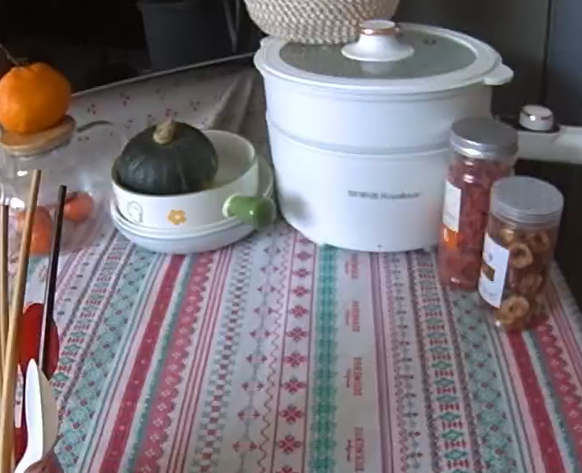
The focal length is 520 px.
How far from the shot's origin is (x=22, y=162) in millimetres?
615

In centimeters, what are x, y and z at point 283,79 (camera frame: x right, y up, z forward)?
(-0.7, 14.1, 54.7)

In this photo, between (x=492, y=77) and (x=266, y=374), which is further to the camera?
(x=492, y=77)

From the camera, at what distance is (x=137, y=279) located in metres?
0.596

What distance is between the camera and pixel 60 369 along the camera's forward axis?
49.1 centimetres

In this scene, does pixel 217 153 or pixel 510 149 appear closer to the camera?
pixel 510 149

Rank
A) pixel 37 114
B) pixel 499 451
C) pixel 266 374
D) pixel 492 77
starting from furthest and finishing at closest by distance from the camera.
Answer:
pixel 37 114 > pixel 492 77 > pixel 266 374 > pixel 499 451

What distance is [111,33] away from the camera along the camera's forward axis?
0.720m

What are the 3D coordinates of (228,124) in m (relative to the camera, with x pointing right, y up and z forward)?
(-0.088, 0.160, 0.873)

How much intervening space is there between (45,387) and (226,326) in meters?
0.261

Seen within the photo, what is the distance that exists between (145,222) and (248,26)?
0.342 meters

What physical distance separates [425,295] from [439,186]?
0.101 m

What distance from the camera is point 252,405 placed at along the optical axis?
456mm

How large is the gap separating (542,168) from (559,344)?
34.0 cm

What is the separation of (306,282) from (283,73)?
0.634 ft

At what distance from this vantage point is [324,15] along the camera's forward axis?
0.582 m

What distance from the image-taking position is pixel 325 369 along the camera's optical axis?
1.589 feet

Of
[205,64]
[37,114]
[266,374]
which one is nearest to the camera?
[266,374]

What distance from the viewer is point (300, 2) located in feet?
1.890

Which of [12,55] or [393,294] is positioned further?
[12,55]

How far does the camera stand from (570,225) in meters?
0.747

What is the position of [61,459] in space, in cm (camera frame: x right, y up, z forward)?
(-16.9, -16.0, 41.4)

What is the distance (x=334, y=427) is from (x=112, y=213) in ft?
1.128
